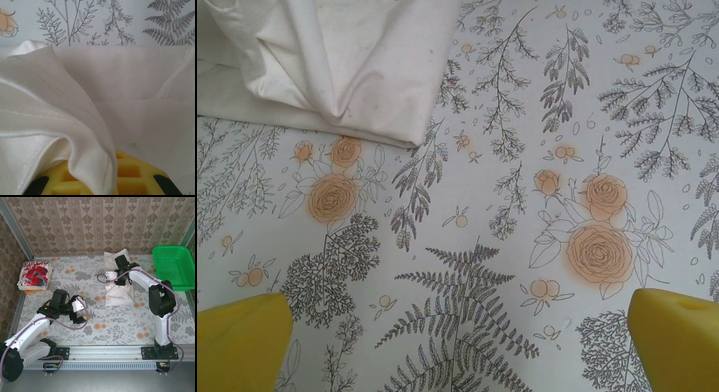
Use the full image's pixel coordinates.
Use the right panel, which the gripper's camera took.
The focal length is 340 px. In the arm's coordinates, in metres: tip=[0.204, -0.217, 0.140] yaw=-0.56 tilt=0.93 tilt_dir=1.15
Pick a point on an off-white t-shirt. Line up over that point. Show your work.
Off-white t-shirt: pixel (326, 51)
Spot straight below the gripper: (497, 332)
Error right in the picture ≈ -0.122 m
Error up in the picture ≈ 0.214 m
Picture right, in the arm's axes = (cos(yaw), sin(yaw)) = (cos(-0.56), sin(-0.56)) = (0.847, -0.531)
Picture up, in the arm's axes = (-sin(yaw), cos(yaw)) = (0.531, 0.847)
Move = error right * picture right + error up * picture up = -0.122 * (0.847, -0.531) + 0.214 * (0.531, 0.847) = (0.010, 0.246) m
New position = tip + move = (0.204, -0.217) + (0.010, 0.246) = (0.214, 0.029) m
Length of the move = sqrt(0.010^2 + 0.246^2) = 0.246 m
Already lined up (within 0.02 m)? 0.246 >= 0.02, so no
